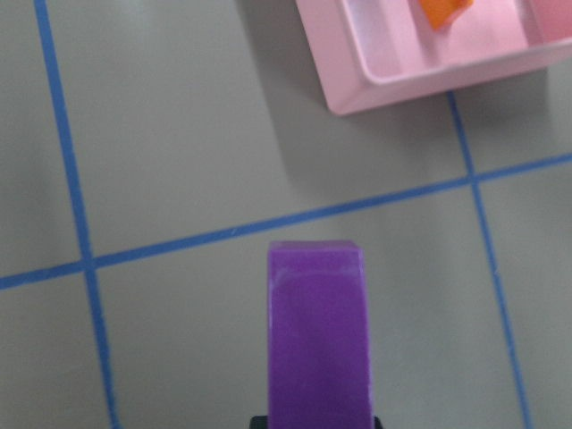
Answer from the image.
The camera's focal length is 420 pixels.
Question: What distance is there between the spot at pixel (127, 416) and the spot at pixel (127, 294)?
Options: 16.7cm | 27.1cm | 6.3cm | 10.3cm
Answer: 10.3cm

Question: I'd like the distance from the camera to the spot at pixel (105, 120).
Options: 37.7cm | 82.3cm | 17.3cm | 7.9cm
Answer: 37.7cm

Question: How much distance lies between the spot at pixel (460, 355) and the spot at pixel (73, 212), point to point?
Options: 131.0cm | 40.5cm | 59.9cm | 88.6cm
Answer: 40.5cm

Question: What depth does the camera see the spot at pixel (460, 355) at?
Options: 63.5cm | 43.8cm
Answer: 43.8cm

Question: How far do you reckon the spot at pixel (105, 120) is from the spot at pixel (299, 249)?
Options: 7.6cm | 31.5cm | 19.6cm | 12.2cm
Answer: 31.5cm

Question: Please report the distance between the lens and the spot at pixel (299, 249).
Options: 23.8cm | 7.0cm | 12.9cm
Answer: 12.9cm

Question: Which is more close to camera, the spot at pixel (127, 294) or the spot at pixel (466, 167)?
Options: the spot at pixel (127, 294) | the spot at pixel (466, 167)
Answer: the spot at pixel (127, 294)

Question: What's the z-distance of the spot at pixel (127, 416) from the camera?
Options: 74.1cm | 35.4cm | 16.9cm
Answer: 35.4cm

